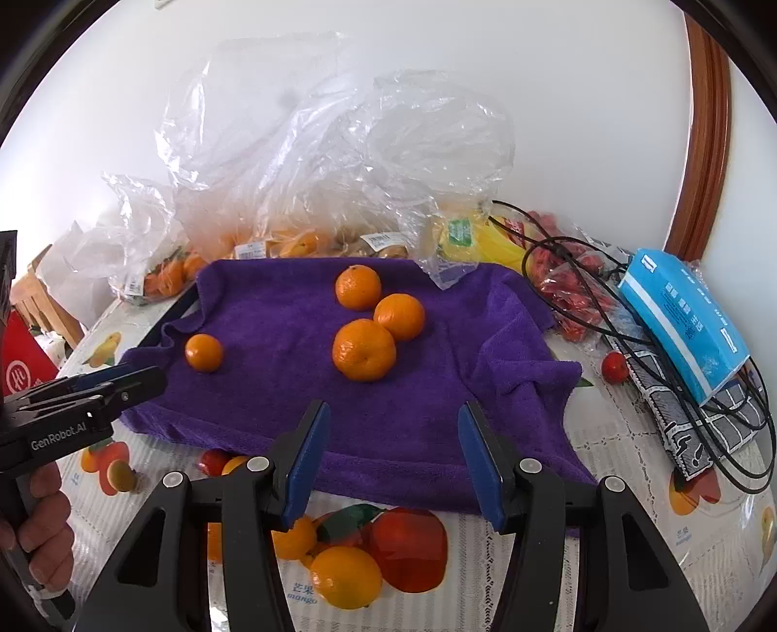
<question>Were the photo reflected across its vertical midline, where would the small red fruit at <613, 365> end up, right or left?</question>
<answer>Left</answer>
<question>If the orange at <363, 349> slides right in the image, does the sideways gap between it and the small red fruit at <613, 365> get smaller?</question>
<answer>Yes</answer>
